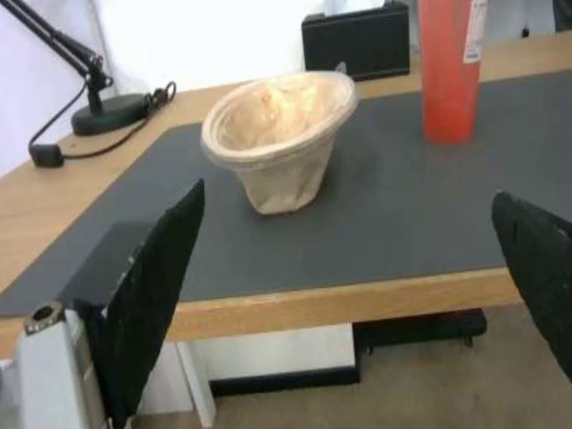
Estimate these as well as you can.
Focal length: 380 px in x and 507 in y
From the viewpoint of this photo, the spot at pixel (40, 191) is 52.8 cm away.
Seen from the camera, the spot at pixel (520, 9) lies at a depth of 253.6 cm.
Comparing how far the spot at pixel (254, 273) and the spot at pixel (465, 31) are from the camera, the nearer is the spot at pixel (254, 273).
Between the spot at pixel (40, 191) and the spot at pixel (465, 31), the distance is 55.5 cm.
